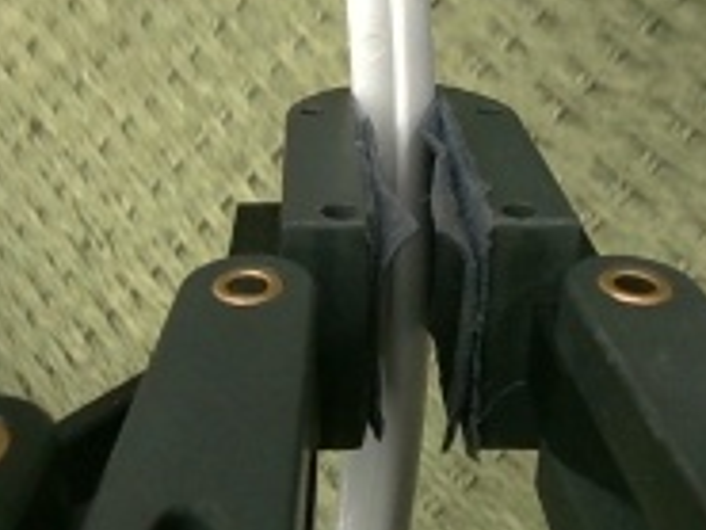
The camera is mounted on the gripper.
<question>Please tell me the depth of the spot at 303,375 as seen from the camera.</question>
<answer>6.7 centimeters</answer>
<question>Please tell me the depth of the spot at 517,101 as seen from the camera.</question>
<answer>21.3 centimeters</answer>
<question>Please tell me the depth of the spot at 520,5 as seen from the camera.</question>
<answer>21.9 centimeters</answer>
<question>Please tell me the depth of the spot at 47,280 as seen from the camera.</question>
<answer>23.7 centimeters</answer>
